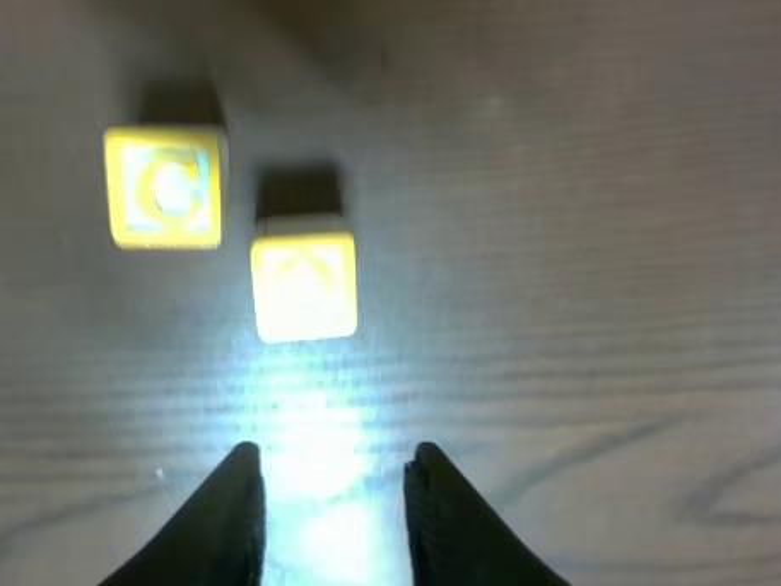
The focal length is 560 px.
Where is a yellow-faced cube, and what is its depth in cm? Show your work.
Pixel: (164, 161)
Edges: (164, 128), (164, 246)
Size in the image = 246 - 128 = 118 px
Actual size: about 3.2 cm
Depth = focal length * actual size / size in the image = 560 * 3.2 / 118 = 15.2 cm
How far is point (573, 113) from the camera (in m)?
0.183
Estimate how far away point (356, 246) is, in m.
0.190
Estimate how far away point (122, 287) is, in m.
0.187
